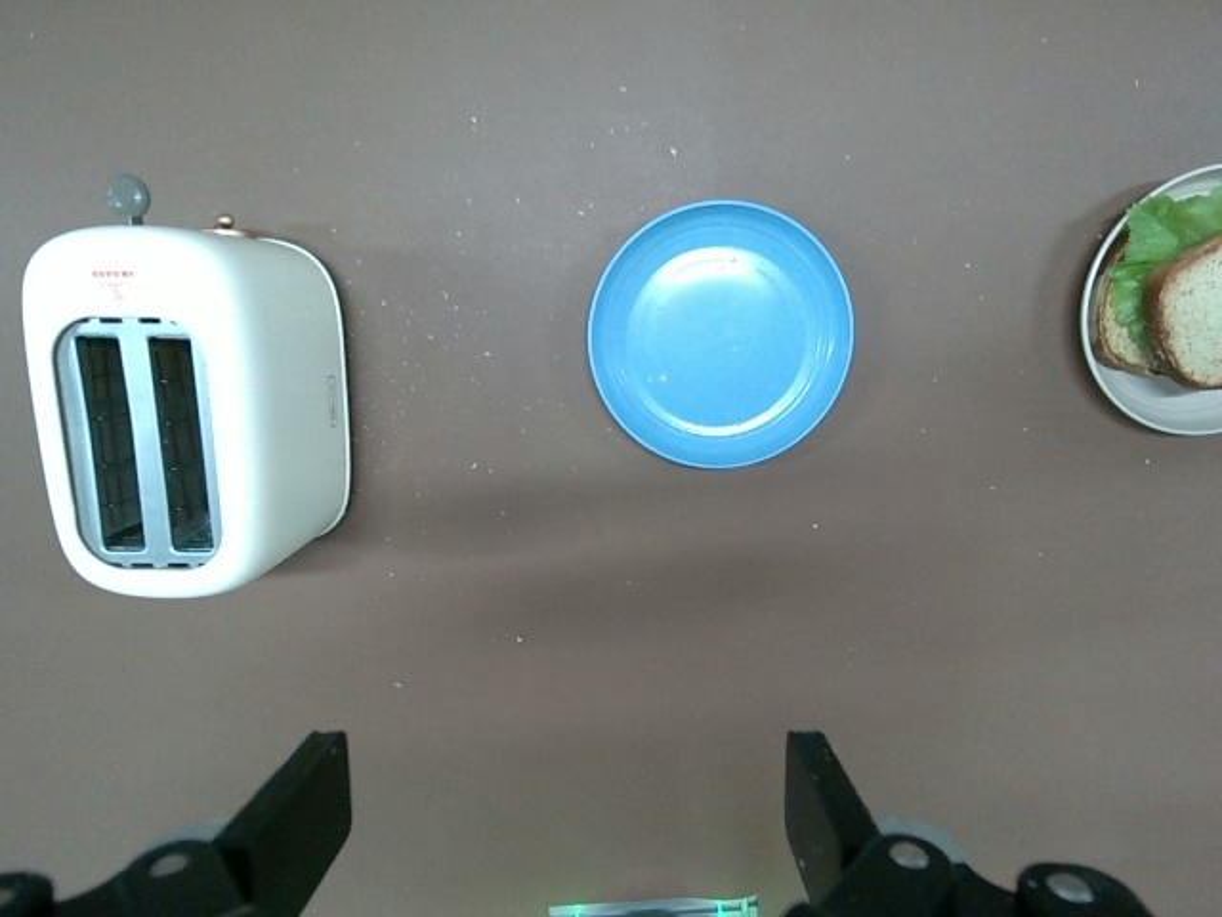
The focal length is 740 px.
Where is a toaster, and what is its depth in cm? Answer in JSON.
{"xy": [184, 348], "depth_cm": 45.2}
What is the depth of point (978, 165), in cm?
55.2
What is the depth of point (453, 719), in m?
0.65
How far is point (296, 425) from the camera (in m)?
0.48
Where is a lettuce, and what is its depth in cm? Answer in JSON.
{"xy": [1165, 224], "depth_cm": 52.9}
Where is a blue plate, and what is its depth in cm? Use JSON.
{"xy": [722, 306], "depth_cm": 56.6}
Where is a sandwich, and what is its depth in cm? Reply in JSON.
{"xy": [1156, 304], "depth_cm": 52.1}
